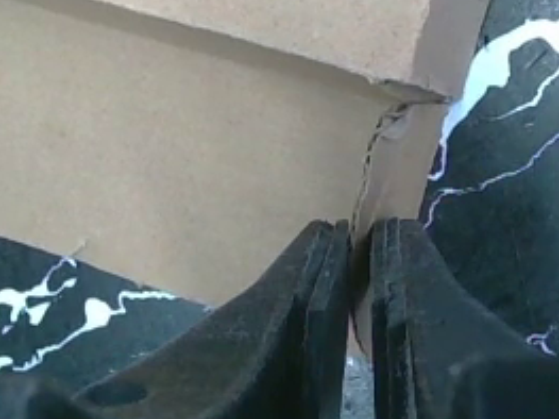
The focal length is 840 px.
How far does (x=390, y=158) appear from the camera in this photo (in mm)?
143

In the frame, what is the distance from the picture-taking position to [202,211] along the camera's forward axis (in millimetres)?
191

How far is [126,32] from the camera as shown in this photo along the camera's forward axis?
188 millimetres

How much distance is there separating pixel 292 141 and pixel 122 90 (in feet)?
0.135

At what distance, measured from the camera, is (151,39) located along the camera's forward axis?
190mm

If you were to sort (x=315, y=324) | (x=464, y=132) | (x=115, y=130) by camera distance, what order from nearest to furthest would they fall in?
(x=315, y=324) → (x=464, y=132) → (x=115, y=130)

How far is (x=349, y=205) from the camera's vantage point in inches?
7.04

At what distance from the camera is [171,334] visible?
20.0 centimetres

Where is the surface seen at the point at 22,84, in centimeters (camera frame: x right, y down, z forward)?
(-5.8, -2.9, 20.1)

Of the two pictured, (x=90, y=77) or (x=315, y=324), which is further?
(x=90, y=77)

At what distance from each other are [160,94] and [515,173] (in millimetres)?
80

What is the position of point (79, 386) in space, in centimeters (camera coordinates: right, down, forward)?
(-4.6, 4.1, 20.8)

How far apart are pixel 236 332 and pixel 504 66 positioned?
0.103m

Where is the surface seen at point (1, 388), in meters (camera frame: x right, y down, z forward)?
(-0.011, 0.007, 0.035)

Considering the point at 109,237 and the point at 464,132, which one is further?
the point at 109,237

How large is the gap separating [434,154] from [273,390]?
0.350ft

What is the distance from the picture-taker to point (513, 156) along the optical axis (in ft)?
0.563

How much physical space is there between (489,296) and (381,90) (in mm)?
50

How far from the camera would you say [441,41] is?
12.7 centimetres

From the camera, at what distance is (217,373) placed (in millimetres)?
81

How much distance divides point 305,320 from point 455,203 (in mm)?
84

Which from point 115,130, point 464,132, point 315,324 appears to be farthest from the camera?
point 115,130

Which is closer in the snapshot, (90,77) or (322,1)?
(322,1)
